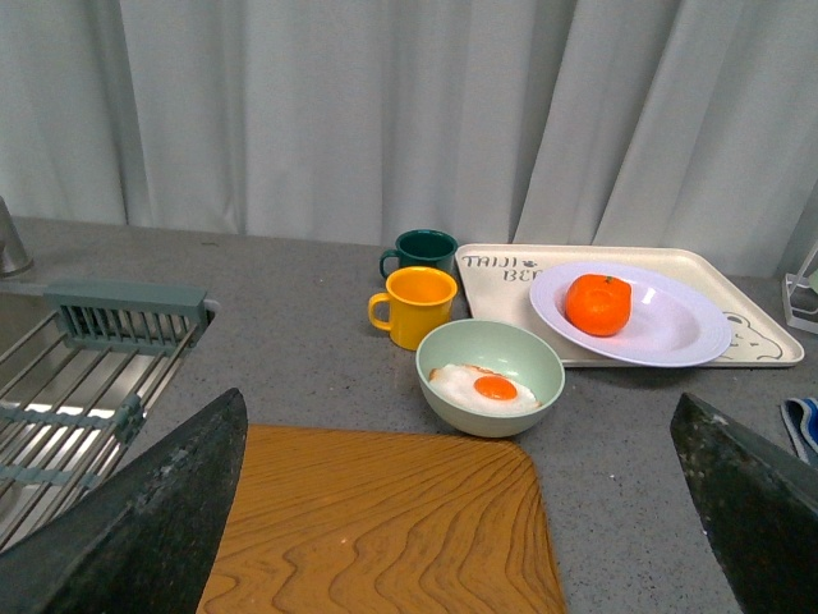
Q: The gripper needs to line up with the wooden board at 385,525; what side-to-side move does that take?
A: Left by 2.6 centimetres.
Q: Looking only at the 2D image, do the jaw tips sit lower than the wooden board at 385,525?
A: No.
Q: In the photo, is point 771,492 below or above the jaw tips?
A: Below.
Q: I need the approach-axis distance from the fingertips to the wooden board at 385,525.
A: 16.5 centimetres.
